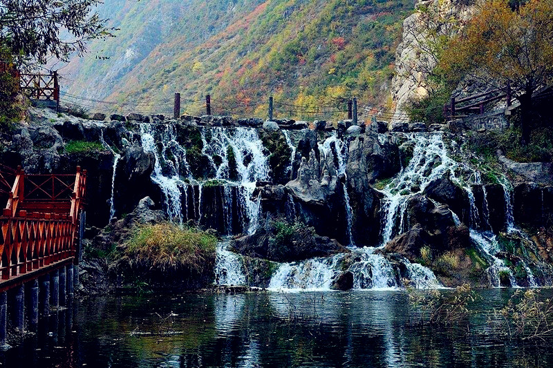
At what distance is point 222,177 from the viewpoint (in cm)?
4944

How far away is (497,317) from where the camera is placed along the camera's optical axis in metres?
26.0

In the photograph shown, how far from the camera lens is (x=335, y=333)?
22.8 m

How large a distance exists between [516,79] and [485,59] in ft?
8.01

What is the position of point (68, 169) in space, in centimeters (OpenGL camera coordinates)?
(-1169, 81, -4272)

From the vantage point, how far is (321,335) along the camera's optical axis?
2234 cm

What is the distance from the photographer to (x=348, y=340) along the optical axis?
21578 millimetres

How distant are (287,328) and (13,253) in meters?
8.59

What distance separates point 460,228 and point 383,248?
431 centimetres

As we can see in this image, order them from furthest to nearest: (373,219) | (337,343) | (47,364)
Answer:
(373,219)
(337,343)
(47,364)

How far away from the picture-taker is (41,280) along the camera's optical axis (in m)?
26.1

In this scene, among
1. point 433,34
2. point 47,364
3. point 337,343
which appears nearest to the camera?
point 47,364

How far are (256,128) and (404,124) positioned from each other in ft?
37.9

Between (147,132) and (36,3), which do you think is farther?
(147,132)

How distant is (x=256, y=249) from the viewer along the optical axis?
4019cm

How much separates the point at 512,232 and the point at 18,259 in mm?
32075

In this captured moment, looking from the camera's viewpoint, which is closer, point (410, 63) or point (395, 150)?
point (395, 150)

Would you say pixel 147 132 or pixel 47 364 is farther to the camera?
pixel 147 132

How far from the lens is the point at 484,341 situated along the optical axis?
2125cm

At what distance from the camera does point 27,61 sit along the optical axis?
104 ft

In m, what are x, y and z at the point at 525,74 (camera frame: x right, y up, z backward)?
(16.27, 7.15, -49.88)

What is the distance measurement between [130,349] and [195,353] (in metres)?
1.84

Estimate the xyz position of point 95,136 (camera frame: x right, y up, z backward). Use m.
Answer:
(-11.29, 2.97, -47.41)
